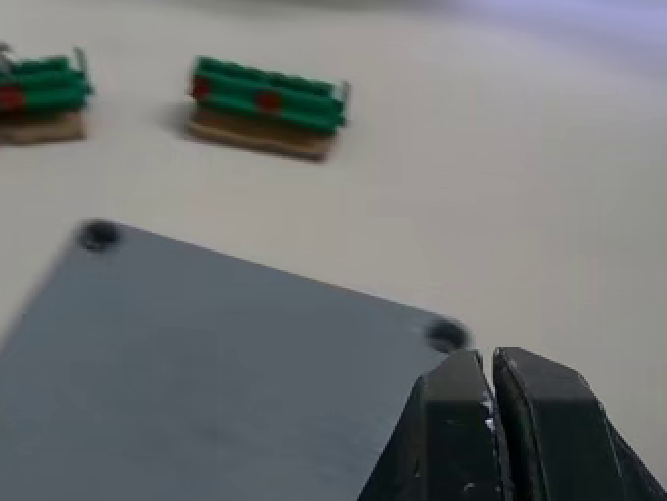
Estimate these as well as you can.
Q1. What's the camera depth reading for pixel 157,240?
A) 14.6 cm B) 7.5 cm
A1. A

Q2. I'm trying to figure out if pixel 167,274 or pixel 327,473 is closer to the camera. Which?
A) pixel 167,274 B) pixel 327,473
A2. B

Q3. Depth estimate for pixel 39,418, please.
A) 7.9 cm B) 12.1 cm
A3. B

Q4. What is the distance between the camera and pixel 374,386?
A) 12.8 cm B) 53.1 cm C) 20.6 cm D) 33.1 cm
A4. A

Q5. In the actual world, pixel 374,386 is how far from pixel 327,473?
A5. 1.8 cm.

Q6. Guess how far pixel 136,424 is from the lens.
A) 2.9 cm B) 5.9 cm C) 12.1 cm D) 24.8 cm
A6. C

